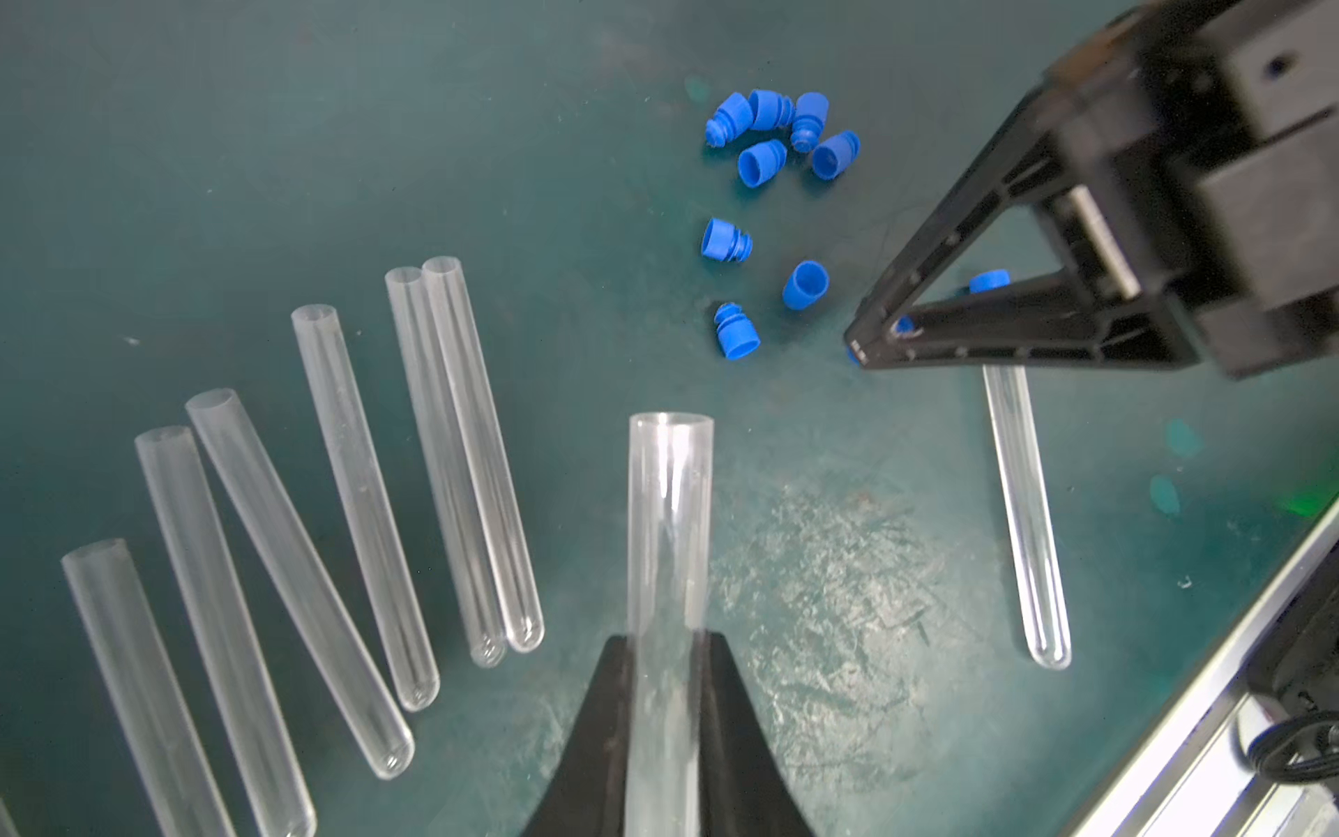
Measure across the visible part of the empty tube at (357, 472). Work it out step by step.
Physical size: about 15.5 cm
Edges: (310, 306), (424, 708)
Size in the image = sqrt((424 - 310)^2 + (708 - 306)^2) = 418 px
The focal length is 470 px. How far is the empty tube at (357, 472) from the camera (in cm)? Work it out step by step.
Distance = focal length * physical size / size in the image = 470 * 15.5 / 418 = 17.4 cm
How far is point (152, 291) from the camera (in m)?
0.187
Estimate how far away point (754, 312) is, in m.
0.211
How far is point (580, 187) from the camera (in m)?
0.212
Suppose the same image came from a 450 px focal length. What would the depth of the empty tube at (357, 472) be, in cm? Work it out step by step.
Distance = focal length * physical size / size in the image = 450 * 15.5 / 418 = 16.7 cm
